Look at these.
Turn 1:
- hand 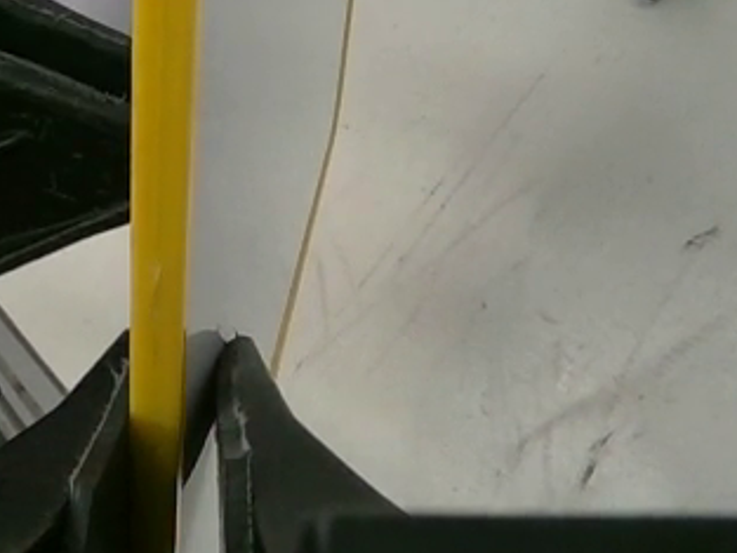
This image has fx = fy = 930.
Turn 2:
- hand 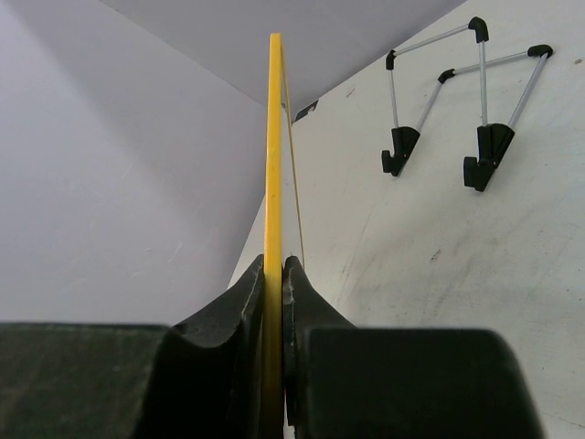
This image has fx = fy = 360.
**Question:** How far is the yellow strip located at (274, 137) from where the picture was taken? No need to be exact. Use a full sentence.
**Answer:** From the lens, the yellow strip located at (274, 137) is about 6 inches away.

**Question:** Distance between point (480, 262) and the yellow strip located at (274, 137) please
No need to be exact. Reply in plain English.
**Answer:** Straight-line distance, point (480, 262) to the yellow strip located at (274, 137): 11 inches.

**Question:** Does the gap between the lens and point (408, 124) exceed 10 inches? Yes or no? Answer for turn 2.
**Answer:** yes

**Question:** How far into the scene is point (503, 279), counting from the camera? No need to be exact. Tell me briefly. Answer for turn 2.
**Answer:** In camera coordinates, point (503, 279) has a depth of 13 inches.

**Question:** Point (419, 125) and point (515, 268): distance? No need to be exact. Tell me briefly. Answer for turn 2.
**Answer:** Point (419, 125) and point (515, 268) are 11 inches apart.

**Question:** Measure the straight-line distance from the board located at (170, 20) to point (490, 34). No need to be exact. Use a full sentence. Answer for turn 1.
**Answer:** From the board located at (170, 20) to point (490, 34) it is 21 inches.

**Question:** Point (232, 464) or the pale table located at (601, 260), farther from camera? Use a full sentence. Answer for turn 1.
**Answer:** Between point (232, 464) and the pale table located at (601, 260), the greater distance from the camera belongs to the pale table located at (601, 260).

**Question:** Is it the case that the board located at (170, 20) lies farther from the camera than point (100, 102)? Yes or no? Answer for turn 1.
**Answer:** no

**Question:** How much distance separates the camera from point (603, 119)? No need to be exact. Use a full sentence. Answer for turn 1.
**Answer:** From where the picture was taken, point (603, 119) is about 20 inches away.

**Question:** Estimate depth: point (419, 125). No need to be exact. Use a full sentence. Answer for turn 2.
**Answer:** Relative to the camera, point (419, 125) sits at a depth of 20 inches.

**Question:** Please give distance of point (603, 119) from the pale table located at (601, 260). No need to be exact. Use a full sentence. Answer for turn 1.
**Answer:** distance from point (603, 119) to the pale table located at (601, 260) is roughly 3 inches

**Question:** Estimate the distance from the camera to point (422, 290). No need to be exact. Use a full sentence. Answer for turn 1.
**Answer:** Relative to the camera, point (422, 290) sits at a depth of 20 inches.

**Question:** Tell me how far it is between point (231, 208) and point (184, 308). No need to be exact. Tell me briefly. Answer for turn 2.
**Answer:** As the crow flies, point (231, 208) to point (184, 308) is 11 inches.

